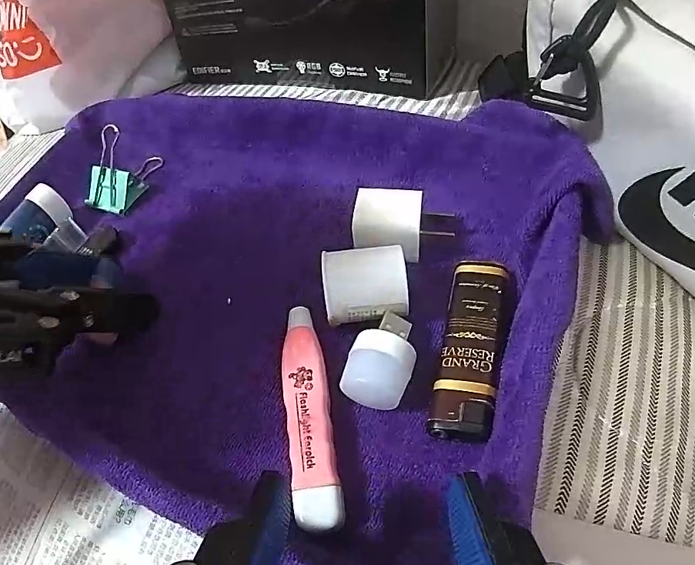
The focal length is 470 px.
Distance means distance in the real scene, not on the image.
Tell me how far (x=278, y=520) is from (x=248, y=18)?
336mm

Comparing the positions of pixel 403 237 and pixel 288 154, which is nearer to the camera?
pixel 403 237

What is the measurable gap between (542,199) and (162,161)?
235mm

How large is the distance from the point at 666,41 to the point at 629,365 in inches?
5.46

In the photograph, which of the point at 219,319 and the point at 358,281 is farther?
the point at 219,319

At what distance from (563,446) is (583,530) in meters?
0.034

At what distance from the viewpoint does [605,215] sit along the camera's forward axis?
0.654 ft

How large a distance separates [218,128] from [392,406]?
0.680 ft

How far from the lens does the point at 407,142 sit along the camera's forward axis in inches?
9.30

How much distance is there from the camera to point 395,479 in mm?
151

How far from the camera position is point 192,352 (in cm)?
19.5

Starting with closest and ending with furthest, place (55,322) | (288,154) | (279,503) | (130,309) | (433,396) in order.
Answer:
(279,503) → (55,322) → (433,396) → (130,309) → (288,154)

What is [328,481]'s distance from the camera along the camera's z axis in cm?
14.2

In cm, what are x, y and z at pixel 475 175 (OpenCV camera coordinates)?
(6.2, -5.4, 22.4)

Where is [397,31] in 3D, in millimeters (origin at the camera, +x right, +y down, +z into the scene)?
(30, -168, 281)

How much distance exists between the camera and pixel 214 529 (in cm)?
8.5

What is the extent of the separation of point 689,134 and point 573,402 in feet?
0.389

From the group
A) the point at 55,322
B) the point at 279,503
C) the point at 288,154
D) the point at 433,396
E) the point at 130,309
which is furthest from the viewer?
the point at 288,154

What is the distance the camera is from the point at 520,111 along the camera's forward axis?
21.9 centimetres

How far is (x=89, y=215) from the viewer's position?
0.271 m

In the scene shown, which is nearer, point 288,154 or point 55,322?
point 55,322

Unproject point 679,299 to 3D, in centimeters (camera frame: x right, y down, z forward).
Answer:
(16.2, 0.1, 19.1)

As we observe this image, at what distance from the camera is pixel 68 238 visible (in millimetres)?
233
